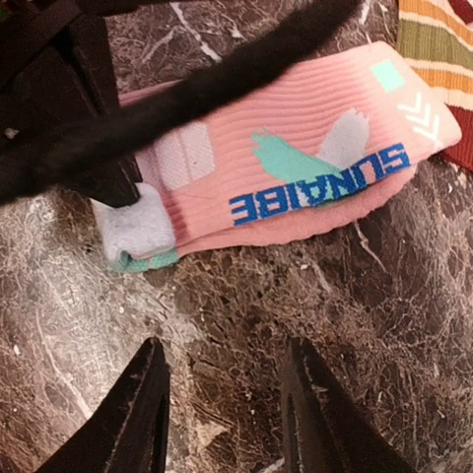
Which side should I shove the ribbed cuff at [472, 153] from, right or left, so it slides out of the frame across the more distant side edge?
right

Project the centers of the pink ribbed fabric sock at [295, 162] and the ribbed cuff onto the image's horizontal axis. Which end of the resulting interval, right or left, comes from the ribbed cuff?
right

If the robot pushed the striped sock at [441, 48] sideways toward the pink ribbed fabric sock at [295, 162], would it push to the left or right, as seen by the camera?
left

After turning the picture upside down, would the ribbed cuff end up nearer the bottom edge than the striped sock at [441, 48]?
no

